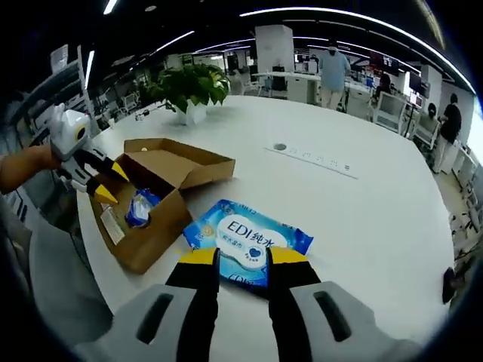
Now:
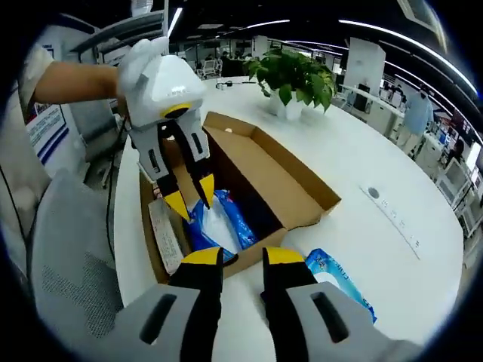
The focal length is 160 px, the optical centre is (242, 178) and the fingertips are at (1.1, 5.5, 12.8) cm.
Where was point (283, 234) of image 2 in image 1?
[178, 193]
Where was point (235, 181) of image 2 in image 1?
[151, 179]
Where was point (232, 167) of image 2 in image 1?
[148, 172]
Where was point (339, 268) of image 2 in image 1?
[245, 207]
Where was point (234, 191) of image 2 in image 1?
[153, 188]
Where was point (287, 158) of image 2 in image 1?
[187, 150]
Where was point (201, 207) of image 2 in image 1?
[133, 205]
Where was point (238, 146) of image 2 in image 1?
[152, 157]
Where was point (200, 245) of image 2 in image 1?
[135, 224]
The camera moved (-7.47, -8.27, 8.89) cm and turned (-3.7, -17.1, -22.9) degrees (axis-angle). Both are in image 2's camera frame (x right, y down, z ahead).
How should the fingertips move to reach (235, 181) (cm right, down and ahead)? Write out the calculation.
Match in image 1: (151, 179)
Lens distortion: too large to triangulate
Depth ~ 25.4 cm
Right of the camera = (x - centre x) * depth / focal length = (235 - 242) * 25.4 / 160 = -1.1 cm
Down from the camera = (y - centre y) * depth / focal length = (181 - 178) * 25.4 / 160 = 0.5 cm
From the fingertips = (right, down, depth) - fingertips = (-1.1, 0.5, 25.4) - (1.1, 5.5, 12.8) = (-2.2, -5.0, 12.6) cm
Between the fingers? no
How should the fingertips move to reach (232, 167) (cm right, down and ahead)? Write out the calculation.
Match in image 1: (148, 172)
Lens distortion: too large to triangulate
Depth ~ 25.6 cm
Right of the camera = (x - centre x) * depth / focal length = (232 - 242) * 25.6 / 160 = -1.6 cm
Down from the camera = (y - centre y) * depth / focal length = (167 - 178) * 25.6 / 160 = -1.8 cm
From the fingertips = (right, down, depth) - fingertips = (-1.6, -1.8, 25.6) - (1.1, 5.5, 12.8) = (-2.7, -7.3, 12.8) cm
Between the fingers? no
